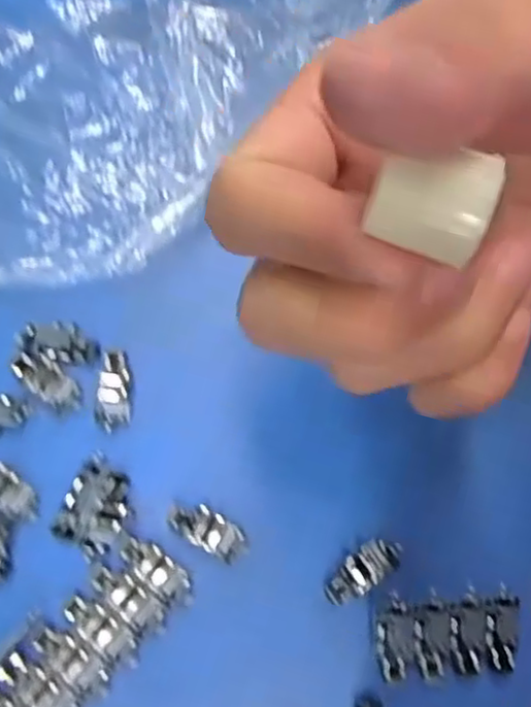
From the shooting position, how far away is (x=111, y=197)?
24.9cm

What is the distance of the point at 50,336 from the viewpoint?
230 mm

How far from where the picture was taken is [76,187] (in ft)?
0.819

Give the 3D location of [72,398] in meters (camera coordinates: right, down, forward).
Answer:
(-0.059, 0.014, 0.224)

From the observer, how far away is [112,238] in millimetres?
245

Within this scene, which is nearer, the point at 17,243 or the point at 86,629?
the point at 86,629

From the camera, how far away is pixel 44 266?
0.778ft

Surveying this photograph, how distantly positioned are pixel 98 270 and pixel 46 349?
0.099ft

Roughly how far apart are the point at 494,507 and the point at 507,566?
0.019 meters

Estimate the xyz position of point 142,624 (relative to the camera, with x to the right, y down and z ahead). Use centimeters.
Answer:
(-3.4, 7.7, 20.0)

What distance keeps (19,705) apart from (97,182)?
16.6 cm

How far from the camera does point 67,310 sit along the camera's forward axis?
23.2cm

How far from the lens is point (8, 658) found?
0.194 meters

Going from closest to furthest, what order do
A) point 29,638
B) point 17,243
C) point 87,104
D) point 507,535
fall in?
point 29,638
point 507,535
point 17,243
point 87,104

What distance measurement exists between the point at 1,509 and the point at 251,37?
18.2 centimetres

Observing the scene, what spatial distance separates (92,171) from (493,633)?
0.200 meters

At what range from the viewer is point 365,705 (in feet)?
0.631

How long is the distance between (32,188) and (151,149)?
0.043 m

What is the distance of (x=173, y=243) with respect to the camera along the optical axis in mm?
235

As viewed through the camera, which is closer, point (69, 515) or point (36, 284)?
point (69, 515)

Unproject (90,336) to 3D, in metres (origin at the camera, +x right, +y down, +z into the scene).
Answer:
(-0.055, -0.005, 0.229)

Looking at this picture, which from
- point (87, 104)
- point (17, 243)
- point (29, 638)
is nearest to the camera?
point (29, 638)

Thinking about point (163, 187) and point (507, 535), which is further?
point (163, 187)
